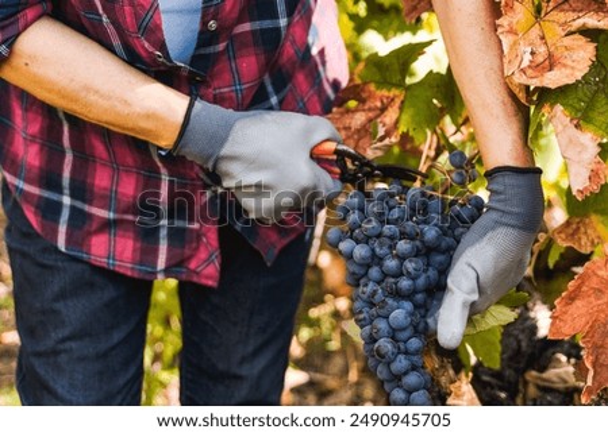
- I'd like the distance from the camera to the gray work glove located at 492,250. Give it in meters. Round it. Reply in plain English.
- Depth: 1.3 meters.
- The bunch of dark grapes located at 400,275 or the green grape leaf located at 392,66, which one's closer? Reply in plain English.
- That would be the bunch of dark grapes.
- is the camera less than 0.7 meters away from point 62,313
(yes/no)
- no
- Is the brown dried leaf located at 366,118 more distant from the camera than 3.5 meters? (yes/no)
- no
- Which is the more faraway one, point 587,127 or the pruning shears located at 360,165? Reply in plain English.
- The more distant is the pruning shears located at 360,165.
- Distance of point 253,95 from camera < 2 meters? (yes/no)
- yes
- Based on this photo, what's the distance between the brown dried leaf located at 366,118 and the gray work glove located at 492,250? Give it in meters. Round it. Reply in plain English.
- About 0.3 meters.
